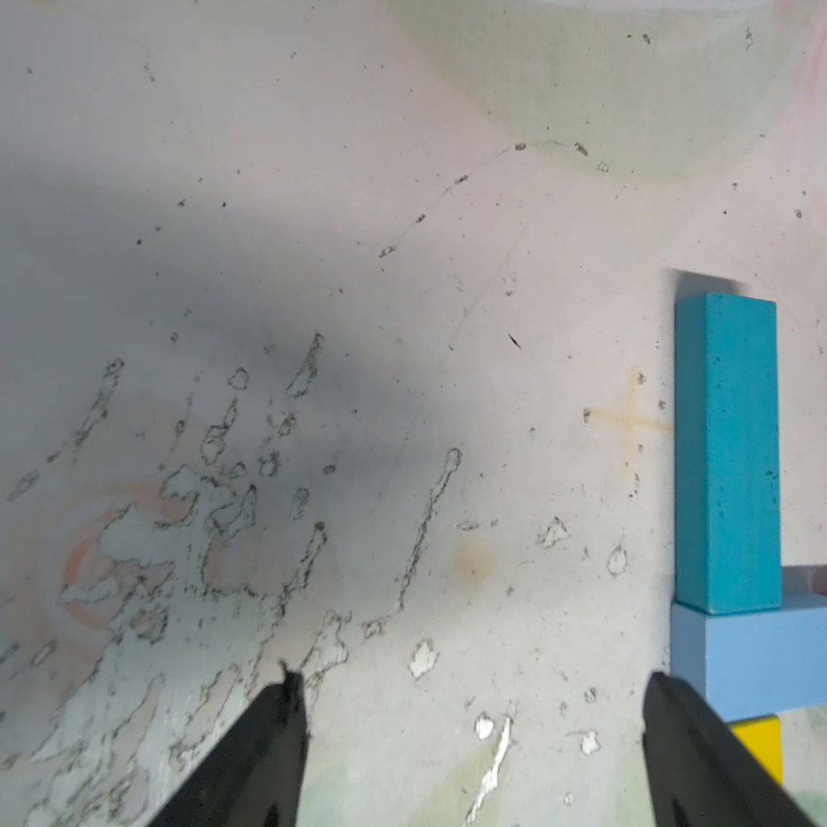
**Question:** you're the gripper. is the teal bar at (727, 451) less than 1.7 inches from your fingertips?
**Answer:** No

